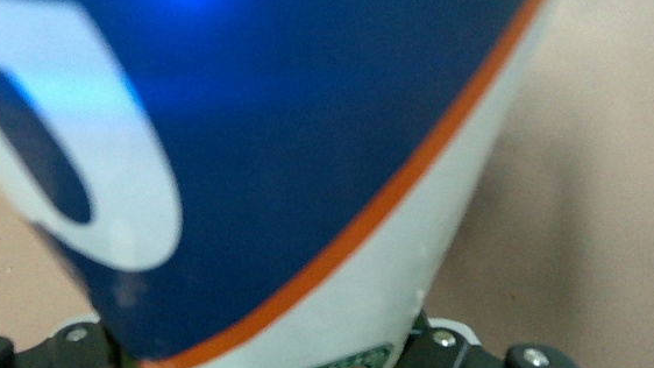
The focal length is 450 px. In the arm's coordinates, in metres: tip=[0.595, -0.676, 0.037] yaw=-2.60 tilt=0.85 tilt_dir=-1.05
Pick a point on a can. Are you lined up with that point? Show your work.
Can: pixel (277, 82)
Going straight down, the gripper lands at: (277, 338)
Error right in the image ≈ 0.006 m
Error up in the image ≈ -0.017 m (measured parallel to the ground, though from here the point appears above the landing spot)
Image right, in the arm's axes = (cos(yaw), sin(yaw)) = (cos(-2.60), sin(-2.60)) = (-0.857, -0.516)
Image up, in the arm's axes = (-sin(yaw), cos(yaw)) = (0.516, -0.857)
Move = error right × image right + error up × image up = 0.006 × (-0.857, -0.516) + (-0.017) × (0.516, -0.857) = (-0.014, 0.011) m
Target = tip + move = (0.595, -0.676) + (-0.014, 0.011) = (0.581, -0.665) m
Length of the move = √((-0.014)² + 0.011²) = 0.018 m
Lined up (within 0.02 m)? 0.018 < 0.02, so yes
